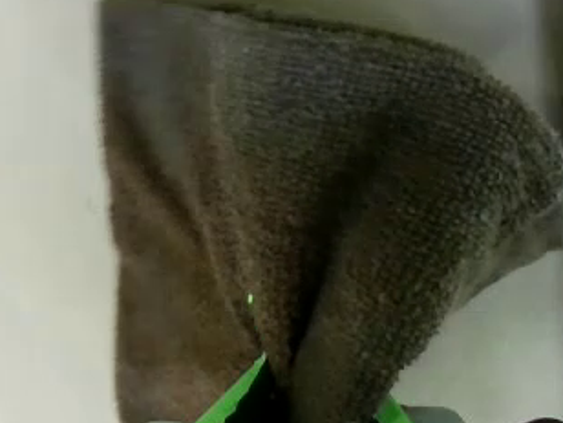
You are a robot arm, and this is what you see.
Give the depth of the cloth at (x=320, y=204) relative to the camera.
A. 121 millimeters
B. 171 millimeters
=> A
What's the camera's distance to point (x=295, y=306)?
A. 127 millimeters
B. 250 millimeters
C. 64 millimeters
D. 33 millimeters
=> A
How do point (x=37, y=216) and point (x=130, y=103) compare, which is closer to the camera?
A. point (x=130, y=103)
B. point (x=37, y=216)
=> A
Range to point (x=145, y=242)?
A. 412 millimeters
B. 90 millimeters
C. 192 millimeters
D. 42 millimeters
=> C
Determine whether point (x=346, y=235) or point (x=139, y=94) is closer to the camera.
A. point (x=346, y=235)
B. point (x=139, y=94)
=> A
